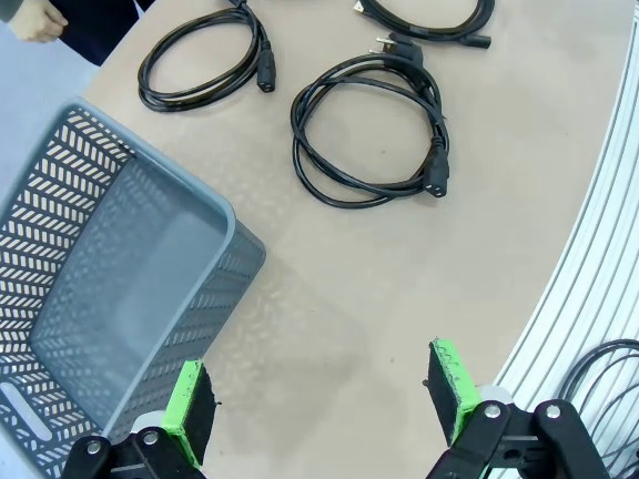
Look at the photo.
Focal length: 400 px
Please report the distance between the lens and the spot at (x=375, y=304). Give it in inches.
Approximately 14.3 in.
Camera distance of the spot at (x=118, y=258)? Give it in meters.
Approximately 0.399 m.
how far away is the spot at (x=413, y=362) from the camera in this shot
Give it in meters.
Approximately 0.351 m.
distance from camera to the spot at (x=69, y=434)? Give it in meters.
Approximately 0.320 m.
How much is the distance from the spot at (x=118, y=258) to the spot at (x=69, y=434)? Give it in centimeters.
Approximately 19.9 cm.
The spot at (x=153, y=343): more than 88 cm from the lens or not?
No.
